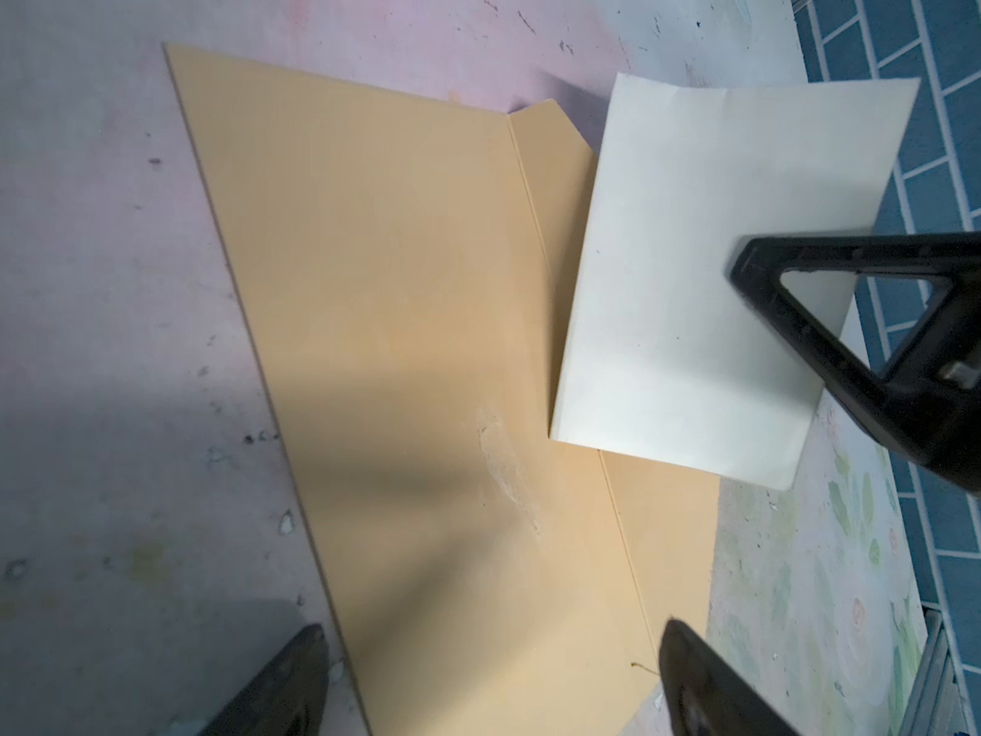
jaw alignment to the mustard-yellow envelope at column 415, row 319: left 0.022 meters / up 0.052 meters
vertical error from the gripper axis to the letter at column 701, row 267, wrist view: up 0.061 meters
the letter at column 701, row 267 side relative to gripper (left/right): right
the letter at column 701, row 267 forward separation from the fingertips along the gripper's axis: 0.097 meters
